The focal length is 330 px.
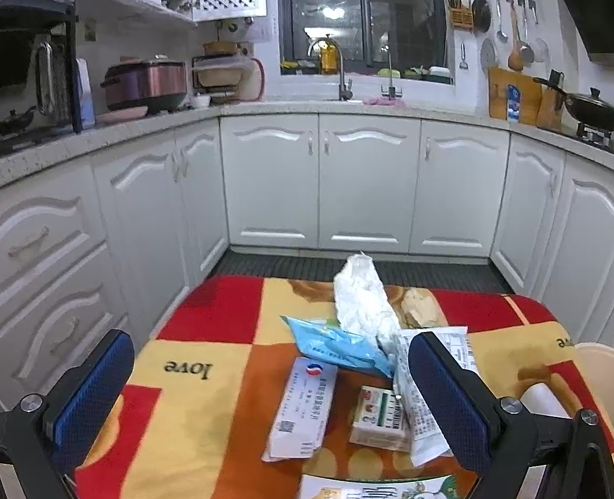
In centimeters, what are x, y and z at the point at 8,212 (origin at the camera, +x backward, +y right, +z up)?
(-37.9, -49.6, 6.2)

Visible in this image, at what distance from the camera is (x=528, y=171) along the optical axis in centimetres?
115.2

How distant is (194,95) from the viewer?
65.75 inches

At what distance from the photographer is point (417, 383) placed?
0.105 meters

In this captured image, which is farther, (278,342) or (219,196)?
(219,196)

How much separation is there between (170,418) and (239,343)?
0.434ft

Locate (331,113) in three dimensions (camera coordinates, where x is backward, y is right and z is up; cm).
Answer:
(-134.8, 11.6, 58.7)

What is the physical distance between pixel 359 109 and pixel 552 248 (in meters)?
0.977

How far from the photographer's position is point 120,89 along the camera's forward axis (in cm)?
99.4

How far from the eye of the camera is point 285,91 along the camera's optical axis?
5.944 feet

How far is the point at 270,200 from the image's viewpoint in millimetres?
1557

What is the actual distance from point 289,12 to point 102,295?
196.2 cm

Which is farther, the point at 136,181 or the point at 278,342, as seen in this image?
the point at 136,181

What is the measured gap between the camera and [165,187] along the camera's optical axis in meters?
0.968

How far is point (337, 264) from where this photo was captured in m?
1.616

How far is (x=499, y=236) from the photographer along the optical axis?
4.819 feet

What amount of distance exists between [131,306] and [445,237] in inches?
55.63

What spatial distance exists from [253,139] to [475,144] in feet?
3.393

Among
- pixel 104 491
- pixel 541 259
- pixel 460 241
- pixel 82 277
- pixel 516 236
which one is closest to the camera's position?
pixel 104 491

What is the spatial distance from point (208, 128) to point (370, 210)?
32.33 inches

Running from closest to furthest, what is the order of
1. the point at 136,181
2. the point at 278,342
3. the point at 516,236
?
1. the point at 278,342
2. the point at 136,181
3. the point at 516,236

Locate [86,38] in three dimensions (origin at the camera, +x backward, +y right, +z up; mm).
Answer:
(-907, -874, 874)
